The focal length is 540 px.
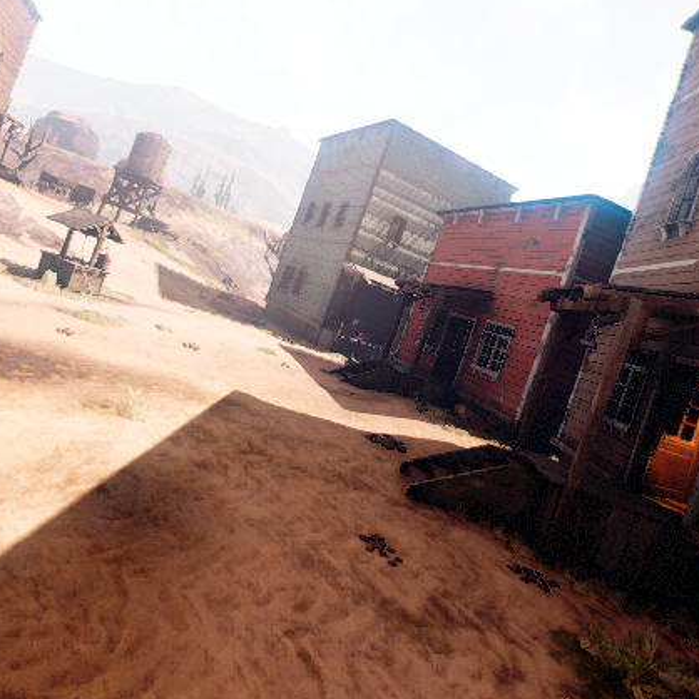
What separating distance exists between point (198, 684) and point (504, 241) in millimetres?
15871

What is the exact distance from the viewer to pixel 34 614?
3377 mm

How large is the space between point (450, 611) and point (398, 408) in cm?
870

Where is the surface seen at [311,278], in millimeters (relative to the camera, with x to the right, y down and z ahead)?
(-1966, -3768, 27000)

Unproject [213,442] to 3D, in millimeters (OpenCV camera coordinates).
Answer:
(-1822, 1175, 7235)

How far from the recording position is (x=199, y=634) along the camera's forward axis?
12.4ft

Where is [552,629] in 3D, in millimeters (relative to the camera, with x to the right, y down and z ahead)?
(1974, 2685, 5825)

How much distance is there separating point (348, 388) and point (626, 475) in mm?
7553

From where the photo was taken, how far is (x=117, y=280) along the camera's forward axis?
2120 centimetres

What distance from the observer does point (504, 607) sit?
584 centimetres

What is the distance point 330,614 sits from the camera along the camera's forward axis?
4.55m

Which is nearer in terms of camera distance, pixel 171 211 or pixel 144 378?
pixel 144 378

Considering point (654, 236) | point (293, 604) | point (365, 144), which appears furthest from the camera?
point (365, 144)

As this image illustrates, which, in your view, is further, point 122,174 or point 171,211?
point 171,211

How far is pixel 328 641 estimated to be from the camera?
4210 millimetres

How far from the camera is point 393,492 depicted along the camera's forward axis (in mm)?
8028

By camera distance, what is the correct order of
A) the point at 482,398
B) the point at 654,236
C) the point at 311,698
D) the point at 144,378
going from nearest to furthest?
the point at 311,698
the point at 144,378
the point at 654,236
the point at 482,398

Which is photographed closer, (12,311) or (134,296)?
(12,311)

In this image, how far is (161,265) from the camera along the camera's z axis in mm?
29283

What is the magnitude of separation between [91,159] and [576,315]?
60.6 metres

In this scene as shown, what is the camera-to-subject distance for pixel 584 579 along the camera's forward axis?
754 cm

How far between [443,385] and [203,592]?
44.8 feet

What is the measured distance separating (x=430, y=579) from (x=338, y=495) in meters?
1.65
